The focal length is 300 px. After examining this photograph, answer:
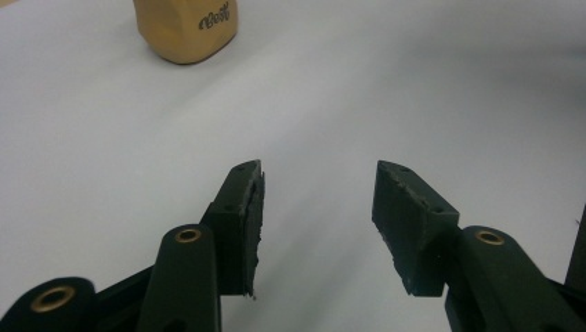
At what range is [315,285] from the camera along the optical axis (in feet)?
0.554

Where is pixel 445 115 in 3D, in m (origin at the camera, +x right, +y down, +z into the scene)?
(0.122, -0.041, 0.239)

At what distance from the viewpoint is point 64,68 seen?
0.251m

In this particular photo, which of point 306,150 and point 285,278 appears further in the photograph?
point 306,150

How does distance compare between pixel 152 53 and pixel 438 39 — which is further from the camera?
pixel 438 39

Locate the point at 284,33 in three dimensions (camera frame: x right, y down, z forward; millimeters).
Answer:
(-9, -127, 286)

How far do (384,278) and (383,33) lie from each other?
23.0 centimetres

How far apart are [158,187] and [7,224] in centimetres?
8.9

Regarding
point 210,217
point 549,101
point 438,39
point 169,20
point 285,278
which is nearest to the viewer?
point 210,217

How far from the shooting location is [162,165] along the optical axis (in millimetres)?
206

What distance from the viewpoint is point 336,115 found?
0.235 m

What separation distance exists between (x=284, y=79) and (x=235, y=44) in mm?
63

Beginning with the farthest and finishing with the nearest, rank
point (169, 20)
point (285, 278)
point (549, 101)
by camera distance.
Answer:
1. point (549, 101)
2. point (169, 20)
3. point (285, 278)

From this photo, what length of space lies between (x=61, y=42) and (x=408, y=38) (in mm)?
322

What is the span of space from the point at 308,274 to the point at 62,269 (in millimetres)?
140

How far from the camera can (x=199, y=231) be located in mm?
72

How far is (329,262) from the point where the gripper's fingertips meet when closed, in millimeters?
80

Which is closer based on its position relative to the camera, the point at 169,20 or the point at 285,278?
the point at 285,278

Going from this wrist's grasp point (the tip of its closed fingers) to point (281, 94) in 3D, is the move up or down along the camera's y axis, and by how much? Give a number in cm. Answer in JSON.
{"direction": "up", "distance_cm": 6.5}

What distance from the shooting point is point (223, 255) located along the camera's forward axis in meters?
0.076

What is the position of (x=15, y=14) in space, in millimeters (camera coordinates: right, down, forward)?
(-266, -146, 287)

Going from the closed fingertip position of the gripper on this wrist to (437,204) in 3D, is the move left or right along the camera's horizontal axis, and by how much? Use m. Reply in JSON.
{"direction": "right", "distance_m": 0.027}

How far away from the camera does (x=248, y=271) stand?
80 millimetres

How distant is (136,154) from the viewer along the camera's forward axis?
210mm

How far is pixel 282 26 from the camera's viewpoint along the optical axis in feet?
0.956

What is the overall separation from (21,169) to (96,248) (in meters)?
0.085

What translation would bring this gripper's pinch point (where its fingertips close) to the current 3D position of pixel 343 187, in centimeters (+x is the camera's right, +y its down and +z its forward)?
(2.4, 0.7, 8.8)
